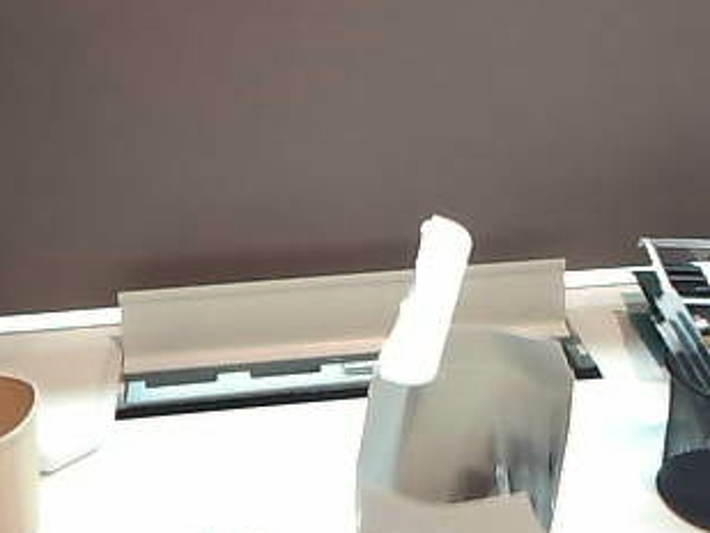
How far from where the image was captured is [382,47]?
796 mm

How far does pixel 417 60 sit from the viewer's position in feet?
2.641

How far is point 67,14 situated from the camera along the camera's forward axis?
0.751 meters

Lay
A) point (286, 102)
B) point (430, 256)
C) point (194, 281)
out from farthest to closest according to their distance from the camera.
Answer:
point (194, 281), point (286, 102), point (430, 256)

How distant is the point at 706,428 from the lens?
66.0 centimetres

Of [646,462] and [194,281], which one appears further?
[194,281]

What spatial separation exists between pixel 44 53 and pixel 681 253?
1.685 feet

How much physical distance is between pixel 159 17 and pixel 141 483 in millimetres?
334

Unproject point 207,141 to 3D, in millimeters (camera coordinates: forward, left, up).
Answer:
(816, 116, 99)

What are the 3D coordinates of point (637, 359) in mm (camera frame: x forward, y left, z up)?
(841, -222, -72)

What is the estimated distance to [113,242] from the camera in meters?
0.849

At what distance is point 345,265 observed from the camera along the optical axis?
887mm

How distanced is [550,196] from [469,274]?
0.096 m

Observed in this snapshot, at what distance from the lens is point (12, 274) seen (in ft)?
2.791

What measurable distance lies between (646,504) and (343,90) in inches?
14.45

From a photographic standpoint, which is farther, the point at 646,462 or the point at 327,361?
the point at 327,361

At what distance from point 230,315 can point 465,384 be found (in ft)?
1.169

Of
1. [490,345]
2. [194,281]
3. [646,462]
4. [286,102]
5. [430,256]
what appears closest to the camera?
[430,256]

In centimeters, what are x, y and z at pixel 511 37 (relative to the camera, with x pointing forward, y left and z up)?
(80.6, -12.3, 17.9)

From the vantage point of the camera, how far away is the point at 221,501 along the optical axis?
69.9 centimetres

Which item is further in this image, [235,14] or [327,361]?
[327,361]

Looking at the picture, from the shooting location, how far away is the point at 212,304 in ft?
2.780

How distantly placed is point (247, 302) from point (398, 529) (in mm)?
453
